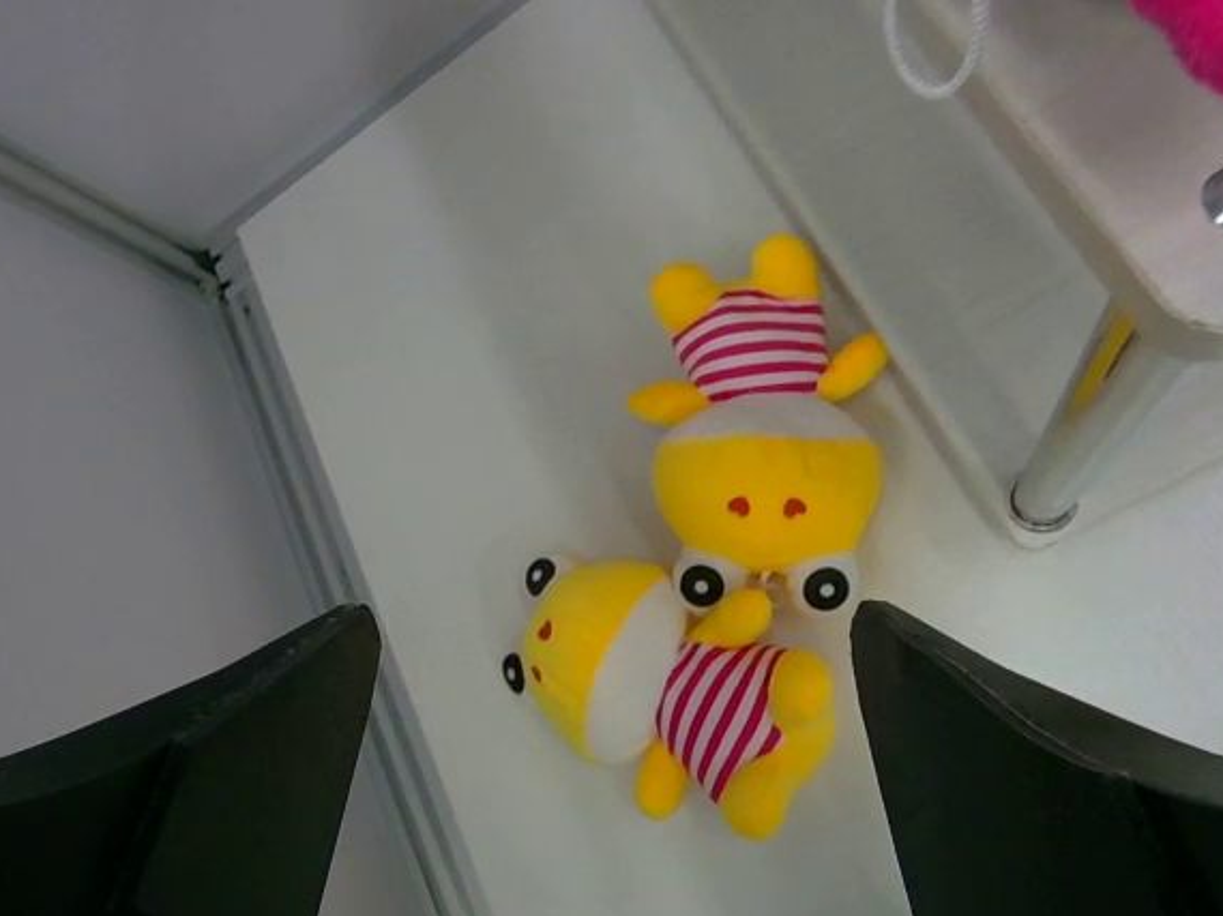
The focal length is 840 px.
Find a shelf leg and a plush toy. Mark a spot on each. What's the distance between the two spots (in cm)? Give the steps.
Shelf leg: pixel (1121, 376), depth ≈ 20.7 cm
Plush toy: pixel (762, 473), depth ≈ 42.2 cm
Gap across the image ≈ 5.1 cm
Depth gap = 42.2 - 20.7 = 21.5 cm
Total distance = √(gap across the image² + depth gap²) = √(5.1² + 21.5²) = 22.1 cm
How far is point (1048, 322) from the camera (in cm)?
40.7
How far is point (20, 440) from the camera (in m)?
0.499
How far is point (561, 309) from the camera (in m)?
0.579
